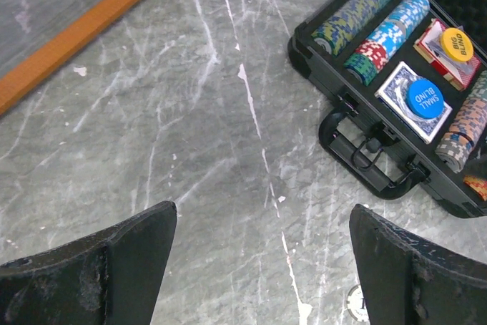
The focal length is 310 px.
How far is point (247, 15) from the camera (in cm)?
40.9
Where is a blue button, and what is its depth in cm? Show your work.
Pixel: (425, 96)
Edges: (410, 85), (439, 114)
Size in the image = √((439 - 410)² + (114 - 85)²) = 41 px
Real size ≈ 4.9 cm
Distance = focal length · real size / size in the image = 310 · 4.9 / 41 = 37.0 cm
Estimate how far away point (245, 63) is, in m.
0.390
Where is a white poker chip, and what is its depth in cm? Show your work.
Pixel: (355, 301)
Edges: (351, 289), (360, 322)
Size in the image = √((360 - 351)² + (322 - 289)²) = 34 px
Real size ≈ 3.7 cm
Distance = focal length · real size / size in the image = 310 · 3.7 / 34 = 33.7 cm
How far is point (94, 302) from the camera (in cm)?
8.2
